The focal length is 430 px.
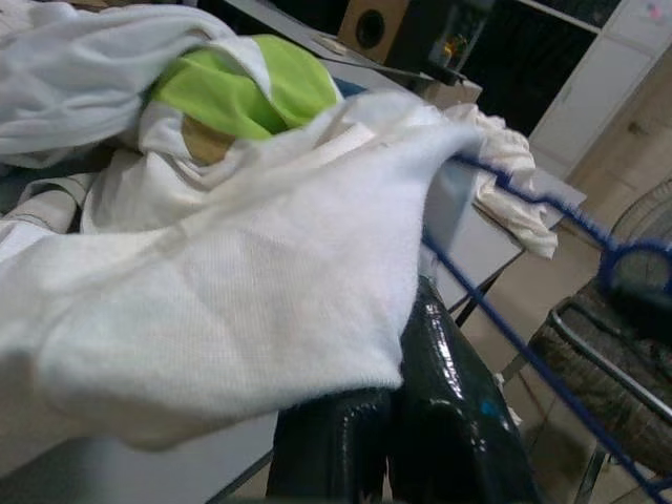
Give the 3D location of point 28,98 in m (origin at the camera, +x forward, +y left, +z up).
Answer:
(0.232, 0.171, 0.085)

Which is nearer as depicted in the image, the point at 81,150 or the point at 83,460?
the point at 83,460

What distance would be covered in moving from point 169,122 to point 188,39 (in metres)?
0.060

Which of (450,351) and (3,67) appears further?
(3,67)

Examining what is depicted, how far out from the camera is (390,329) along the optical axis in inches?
2.34

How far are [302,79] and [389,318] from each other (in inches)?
10.34

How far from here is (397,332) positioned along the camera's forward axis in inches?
2.38

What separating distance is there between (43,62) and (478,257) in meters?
0.450

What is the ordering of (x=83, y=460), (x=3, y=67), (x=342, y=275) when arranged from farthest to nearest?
(x=3, y=67), (x=83, y=460), (x=342, y=275)

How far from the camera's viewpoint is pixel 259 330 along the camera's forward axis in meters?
0.058

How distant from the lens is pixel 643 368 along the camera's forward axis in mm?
1064

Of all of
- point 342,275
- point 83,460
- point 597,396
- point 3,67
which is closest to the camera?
point 342,275

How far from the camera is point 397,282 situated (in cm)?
6.2

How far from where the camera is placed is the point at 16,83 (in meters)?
0.232

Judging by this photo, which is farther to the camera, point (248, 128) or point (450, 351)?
point (248, 128)

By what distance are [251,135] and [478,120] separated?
0.593 meters

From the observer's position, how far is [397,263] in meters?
0.063

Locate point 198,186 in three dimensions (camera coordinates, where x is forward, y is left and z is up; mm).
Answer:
(236, 78, 36)

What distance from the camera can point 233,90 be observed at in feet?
0.829

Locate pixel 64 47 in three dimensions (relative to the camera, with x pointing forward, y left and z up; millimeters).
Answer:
(234, 153, 114)

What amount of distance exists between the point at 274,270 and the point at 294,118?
0.762 feet

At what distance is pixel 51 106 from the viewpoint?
23.3cm
